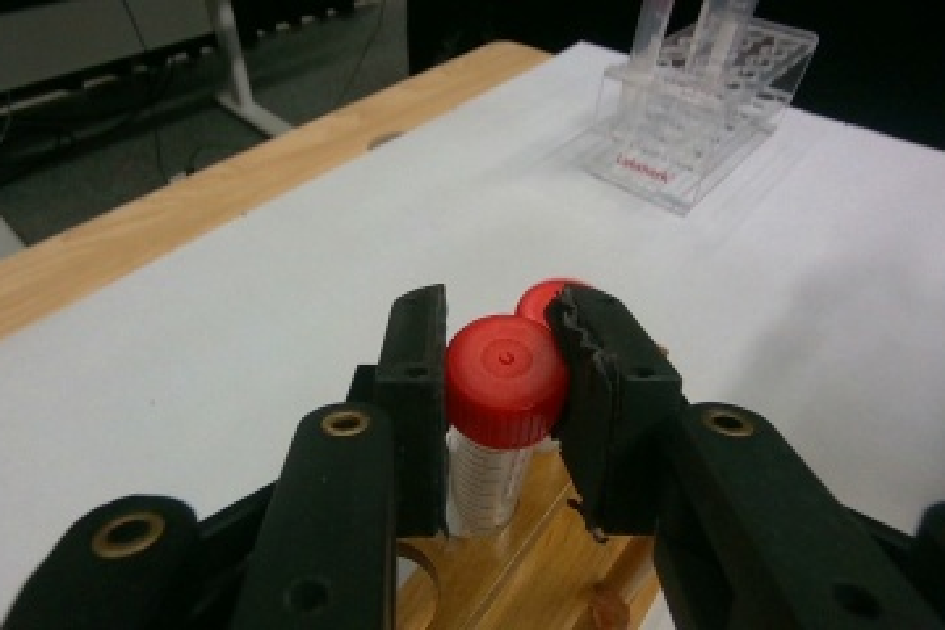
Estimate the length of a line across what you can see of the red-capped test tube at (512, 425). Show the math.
Physical size ≈ 1.4 cm
Edge pixels: (455, 425), (549, 425)
Apparent size = 549 − 455 = 94 px
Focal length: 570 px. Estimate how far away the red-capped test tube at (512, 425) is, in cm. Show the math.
Depth = focal length × physical size ÷ apparent size = 570 × 1.4 ÷ 94 = 8.5 cm
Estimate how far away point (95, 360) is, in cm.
27.2
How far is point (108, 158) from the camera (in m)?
1.55
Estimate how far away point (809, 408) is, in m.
0.26
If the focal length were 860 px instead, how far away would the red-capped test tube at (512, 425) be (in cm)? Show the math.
Depth = focal length × physical size ÷ apparent size = 860 × 1.4 ÷ 94 = 12.8 cm
